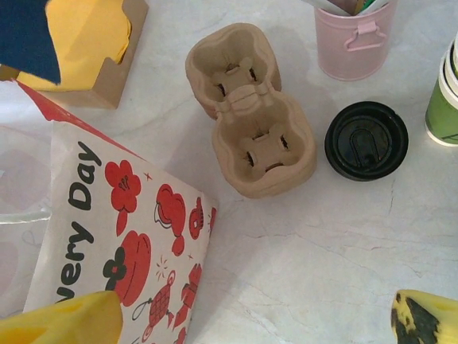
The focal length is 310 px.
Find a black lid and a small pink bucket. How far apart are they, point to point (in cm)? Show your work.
Black lid: at (366, 139), depth ~ 37.1 cm
Small pink bucket: at (352, 42), depth ~ 35.2 cm
Gap in the image plane ~ 11.0 cm
Depth gap = 37.1 - 35.2 = 1.9 cm
Total distance = sqrt(gap in the image plane**2 + depth gap**2) = sqrt(11.0**2 + 1.9**2) = 11.2 cm
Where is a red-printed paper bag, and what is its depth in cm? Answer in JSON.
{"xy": [128, 231], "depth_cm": 23.0}
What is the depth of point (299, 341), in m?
0.36
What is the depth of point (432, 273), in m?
0.34
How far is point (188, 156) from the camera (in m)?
0.46
